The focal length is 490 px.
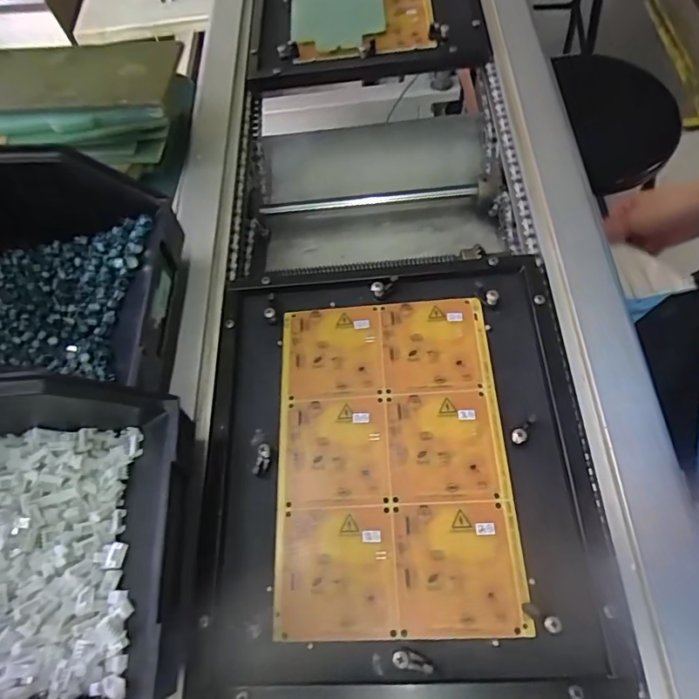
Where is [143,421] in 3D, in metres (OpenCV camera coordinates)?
(-0.125, 0.044, 0.295)

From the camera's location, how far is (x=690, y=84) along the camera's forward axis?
143.8 centimetres

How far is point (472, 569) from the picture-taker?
10.96 inches

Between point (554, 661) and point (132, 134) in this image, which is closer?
point (554, 661)

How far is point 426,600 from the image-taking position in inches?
10.78

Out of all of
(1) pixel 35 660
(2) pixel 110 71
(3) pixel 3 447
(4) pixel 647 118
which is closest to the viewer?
(1) pixel 35 660

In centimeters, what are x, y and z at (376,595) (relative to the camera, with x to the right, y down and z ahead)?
(1.5, 14.1, 27.8)

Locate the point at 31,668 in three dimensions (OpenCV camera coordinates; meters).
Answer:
(-0.151, 0.151, 0.231)

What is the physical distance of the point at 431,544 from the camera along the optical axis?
286 millimetres

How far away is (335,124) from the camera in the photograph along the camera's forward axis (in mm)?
902

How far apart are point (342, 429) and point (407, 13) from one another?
1.466 feet

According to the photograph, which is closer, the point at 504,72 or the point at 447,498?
the point at 447,498

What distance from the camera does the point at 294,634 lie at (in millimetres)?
275

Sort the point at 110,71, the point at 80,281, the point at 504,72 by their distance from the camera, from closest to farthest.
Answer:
1. the point at 80,281
2. the point at 110,71
3. the point at 504,72

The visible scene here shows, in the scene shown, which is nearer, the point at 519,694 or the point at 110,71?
the point at 519,694

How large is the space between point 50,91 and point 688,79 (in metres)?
1.733

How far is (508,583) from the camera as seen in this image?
10.75 inches

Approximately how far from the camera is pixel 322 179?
0.589m

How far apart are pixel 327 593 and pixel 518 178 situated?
13.63 inches

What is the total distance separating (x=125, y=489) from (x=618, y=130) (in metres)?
0.793

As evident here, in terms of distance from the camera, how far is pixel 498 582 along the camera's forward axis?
274 millimetres

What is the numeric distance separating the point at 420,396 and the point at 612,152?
62.5cm

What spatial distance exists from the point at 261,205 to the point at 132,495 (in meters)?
0.333
